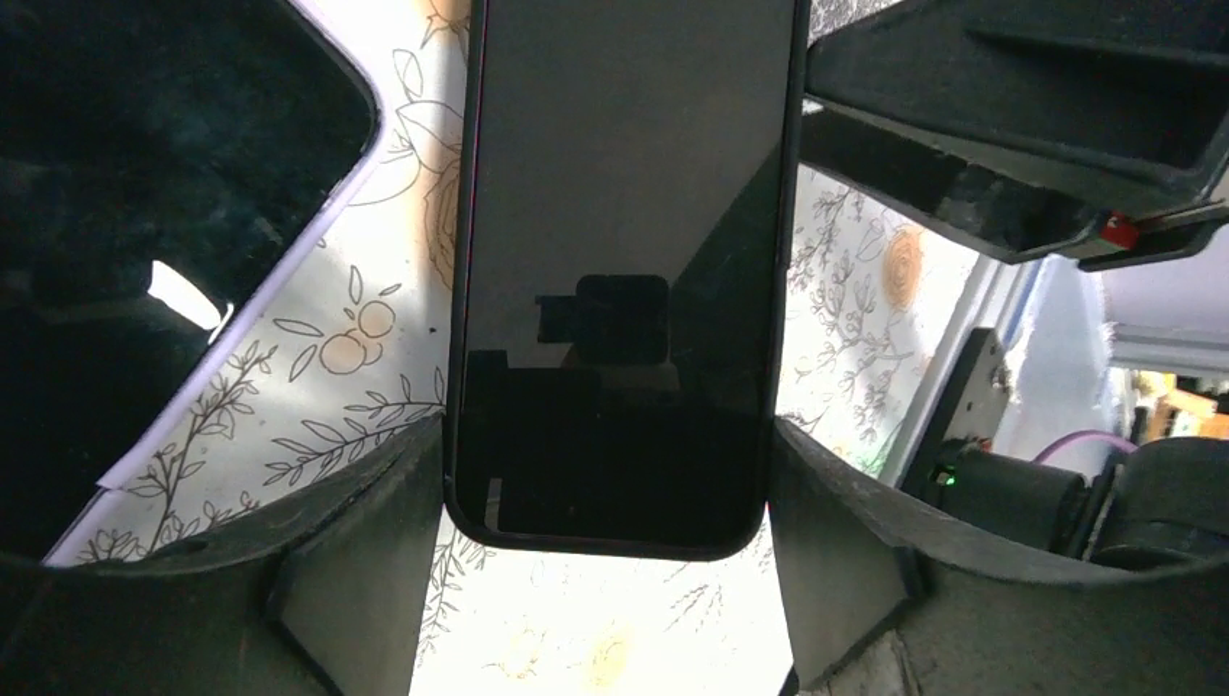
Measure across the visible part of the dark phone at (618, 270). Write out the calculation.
True size ~ 7.2 cm
Endpoints: (458, 259), (783, 283)
Apparent size = sqrt((783 - 458)**2 + (283 - 259)**2) = 326 px
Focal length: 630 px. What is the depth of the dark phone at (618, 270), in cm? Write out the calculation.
Distance from the camera = focal length * true size / apparent size = 630 * 7.2 / 326 = 13.9 cm
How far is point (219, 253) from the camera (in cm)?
10.9
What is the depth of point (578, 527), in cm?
14.0
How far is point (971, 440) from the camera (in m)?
0.352
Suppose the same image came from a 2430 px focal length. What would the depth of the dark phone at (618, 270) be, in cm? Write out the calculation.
Distance from the camera = focal length * true size / apparent size = 2430 * 7.2 / 326 = 53.7 cm
